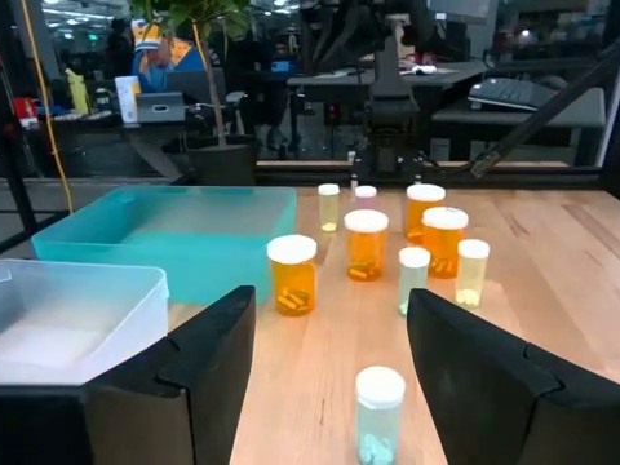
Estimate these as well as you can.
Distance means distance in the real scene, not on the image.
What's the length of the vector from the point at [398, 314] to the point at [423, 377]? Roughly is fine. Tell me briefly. Straight-line distance, the point at [398, 314] to the point at [423, 377]: 30cm.
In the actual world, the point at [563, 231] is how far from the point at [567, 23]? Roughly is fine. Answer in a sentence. The distance of the point at [563, 231] from the point at [567, 23] is about 312cm.
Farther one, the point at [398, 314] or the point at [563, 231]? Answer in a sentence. In terms of distance to the camera, between the point at [398, 314] and the point at [563, 231] the larger belongs to the point at [563, 231].
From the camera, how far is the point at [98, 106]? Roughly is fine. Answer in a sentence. The distance from the camera to the point at [98, 106] is 212cm.
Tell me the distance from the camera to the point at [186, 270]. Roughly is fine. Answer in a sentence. In this image, the depth of the point at [186, 270] is roughly 39cm.
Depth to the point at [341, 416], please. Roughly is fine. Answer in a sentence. The image puts the point at [341, 416] at a depth of 28cm.
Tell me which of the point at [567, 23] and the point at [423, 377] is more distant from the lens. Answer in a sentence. In terms of distance to the camera, between the point at [567, 23] and the point at [423, 377] the larger belongs to the point at [567, 23].
